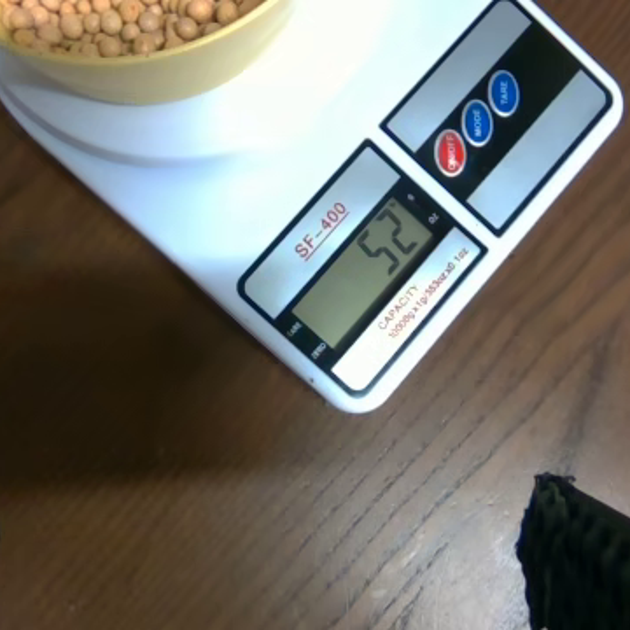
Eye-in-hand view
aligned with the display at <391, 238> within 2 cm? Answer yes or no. no
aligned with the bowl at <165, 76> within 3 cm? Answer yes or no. no
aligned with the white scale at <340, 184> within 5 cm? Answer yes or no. yes
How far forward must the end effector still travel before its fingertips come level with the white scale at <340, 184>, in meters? 0.116 m from the fingertips.
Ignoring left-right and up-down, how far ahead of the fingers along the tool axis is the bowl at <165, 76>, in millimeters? 90 mm in the pointing direction.
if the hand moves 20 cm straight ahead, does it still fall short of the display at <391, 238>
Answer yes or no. no
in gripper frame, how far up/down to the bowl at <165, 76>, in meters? The gripper should go 0.063 m up.
